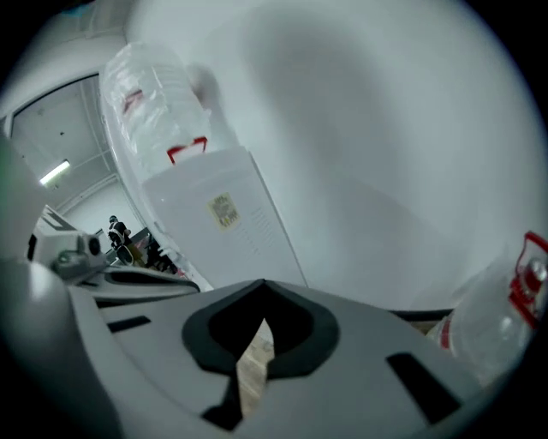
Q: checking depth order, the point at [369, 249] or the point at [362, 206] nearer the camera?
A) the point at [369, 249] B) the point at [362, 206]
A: B)
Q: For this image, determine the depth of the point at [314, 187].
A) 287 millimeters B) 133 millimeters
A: A)
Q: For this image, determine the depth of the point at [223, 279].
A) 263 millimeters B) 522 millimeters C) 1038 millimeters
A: A)
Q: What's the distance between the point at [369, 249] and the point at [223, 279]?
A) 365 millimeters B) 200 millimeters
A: A)
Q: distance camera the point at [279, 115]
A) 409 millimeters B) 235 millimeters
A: B)
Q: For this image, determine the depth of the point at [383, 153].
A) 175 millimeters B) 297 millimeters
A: A)
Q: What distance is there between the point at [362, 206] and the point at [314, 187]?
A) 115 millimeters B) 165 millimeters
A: A)
